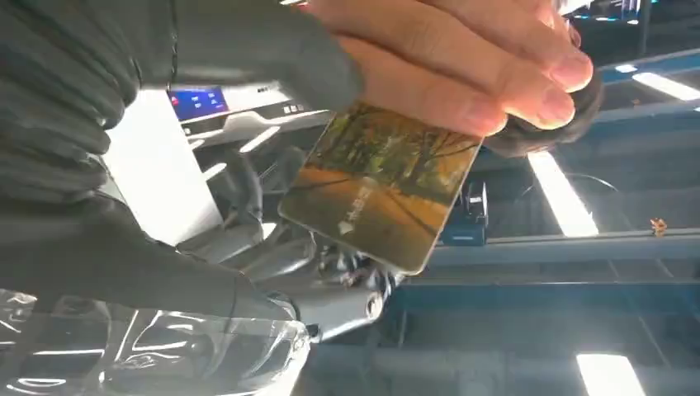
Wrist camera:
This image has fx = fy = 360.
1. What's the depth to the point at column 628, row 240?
213.2cm.
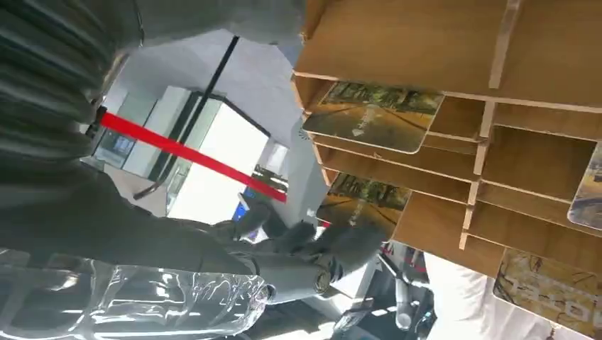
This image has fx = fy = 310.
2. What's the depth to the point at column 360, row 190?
17.9cm.
